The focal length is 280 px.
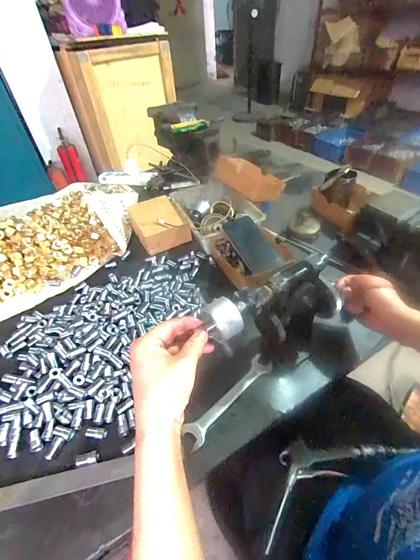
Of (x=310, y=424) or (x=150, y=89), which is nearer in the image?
(x=310, y=424)

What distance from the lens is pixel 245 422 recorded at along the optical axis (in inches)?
15.71

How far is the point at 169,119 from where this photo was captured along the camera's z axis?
1009 millimetres

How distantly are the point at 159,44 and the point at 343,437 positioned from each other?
7.520 ft

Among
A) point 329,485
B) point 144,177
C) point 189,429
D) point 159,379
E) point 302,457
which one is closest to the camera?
point 159,379

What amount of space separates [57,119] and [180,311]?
240.5 centimetres

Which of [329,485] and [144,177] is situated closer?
[329,485]

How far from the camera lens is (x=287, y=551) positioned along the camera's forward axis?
0.39 meters

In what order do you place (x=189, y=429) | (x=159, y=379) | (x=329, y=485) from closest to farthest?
1. (x=159, y=379)
2. (x=189, y=429)
3. (x=329, y=485)

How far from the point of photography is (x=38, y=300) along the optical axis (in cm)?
61.5

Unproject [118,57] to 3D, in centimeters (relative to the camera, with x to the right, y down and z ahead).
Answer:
(-55.7, -135.9, 169.6)

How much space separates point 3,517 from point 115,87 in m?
2.12

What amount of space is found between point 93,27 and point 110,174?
140.6 cm

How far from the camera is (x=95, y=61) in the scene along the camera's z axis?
165.2cm

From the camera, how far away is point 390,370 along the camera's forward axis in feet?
3.30

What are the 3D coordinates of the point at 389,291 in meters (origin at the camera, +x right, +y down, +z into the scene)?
(0.265, 0.018, 0.411)

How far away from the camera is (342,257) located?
65.0cm

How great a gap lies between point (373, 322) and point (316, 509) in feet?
0.96

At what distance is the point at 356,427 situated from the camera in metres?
0.49

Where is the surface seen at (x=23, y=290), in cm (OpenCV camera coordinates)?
(-41.4, 2.3, 61.8)

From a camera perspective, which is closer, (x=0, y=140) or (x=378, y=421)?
(x=378, y=421)

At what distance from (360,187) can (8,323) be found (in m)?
0.87

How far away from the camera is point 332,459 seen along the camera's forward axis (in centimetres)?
46.2
